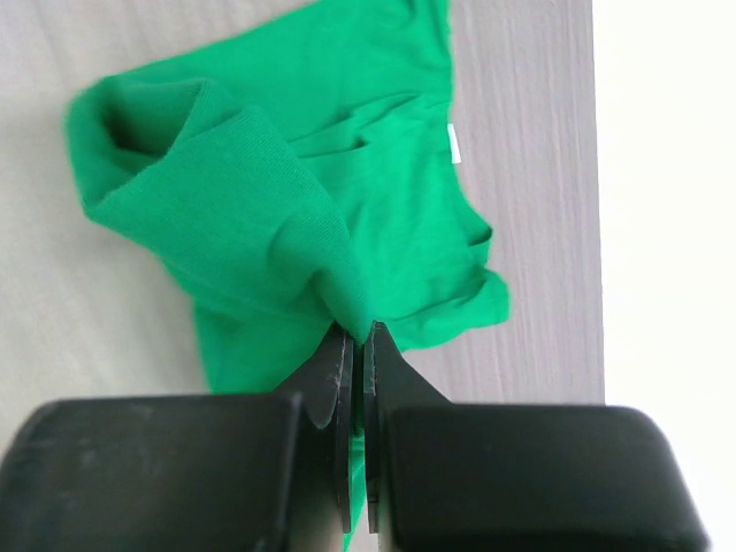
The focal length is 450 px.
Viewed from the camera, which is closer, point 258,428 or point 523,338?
point 258,428

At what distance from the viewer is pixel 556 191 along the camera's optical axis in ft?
1.504

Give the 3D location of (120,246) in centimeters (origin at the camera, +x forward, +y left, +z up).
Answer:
(23.5, 13.1, 1.5)

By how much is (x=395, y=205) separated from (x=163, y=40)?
171mm

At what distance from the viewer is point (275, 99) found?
0.263 m

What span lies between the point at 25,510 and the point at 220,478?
0.041 feet

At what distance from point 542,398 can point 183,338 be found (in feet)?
1.314

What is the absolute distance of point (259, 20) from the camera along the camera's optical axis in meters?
0.258

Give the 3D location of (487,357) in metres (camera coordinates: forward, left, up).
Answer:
(0.434, -0.113, -0.079)

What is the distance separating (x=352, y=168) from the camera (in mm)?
294

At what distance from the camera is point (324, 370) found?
97 millimetres

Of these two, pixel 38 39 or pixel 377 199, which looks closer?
pixel 38 39

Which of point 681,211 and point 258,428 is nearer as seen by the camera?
point 258,428

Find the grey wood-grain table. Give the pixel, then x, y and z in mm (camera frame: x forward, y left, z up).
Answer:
(93,334), at (235, 145, -31)

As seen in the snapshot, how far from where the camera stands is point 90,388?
9.36 inches

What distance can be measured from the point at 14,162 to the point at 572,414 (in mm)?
255

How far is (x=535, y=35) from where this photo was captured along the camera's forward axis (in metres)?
0.403

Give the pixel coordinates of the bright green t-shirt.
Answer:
(380, 220)

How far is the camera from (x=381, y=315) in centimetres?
33.0
